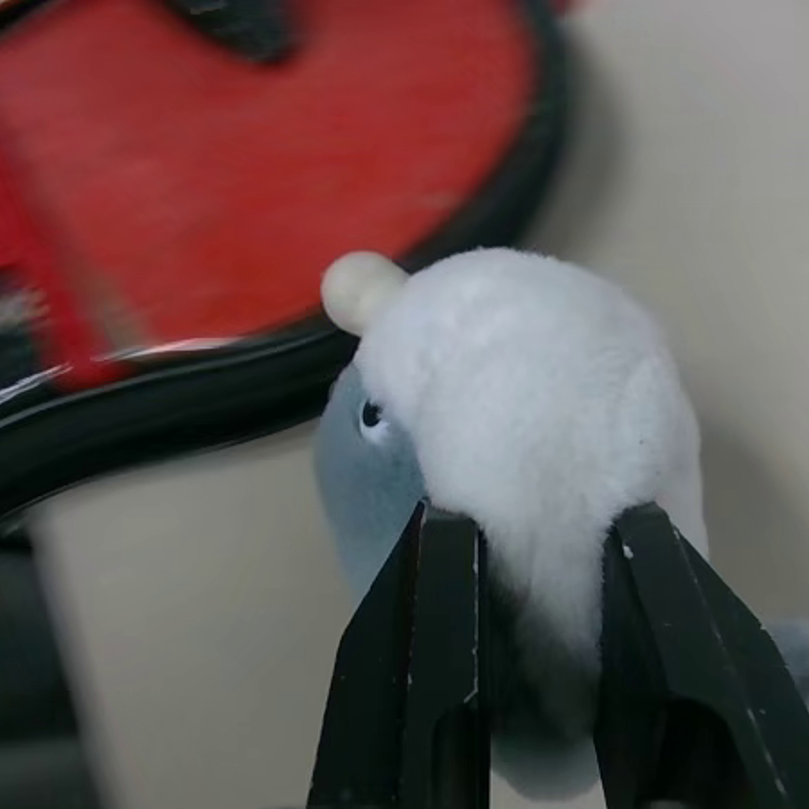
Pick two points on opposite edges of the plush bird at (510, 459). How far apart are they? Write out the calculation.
Physical size ≈ 7.0 cm
Edge pixels: (507, 250), (515, 784)
Size in pixels = √((515 − 507)² + (784 − 250)²) = 534 px
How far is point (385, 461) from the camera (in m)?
0.100
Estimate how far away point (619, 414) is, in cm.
8.3
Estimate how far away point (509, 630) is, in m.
0.078
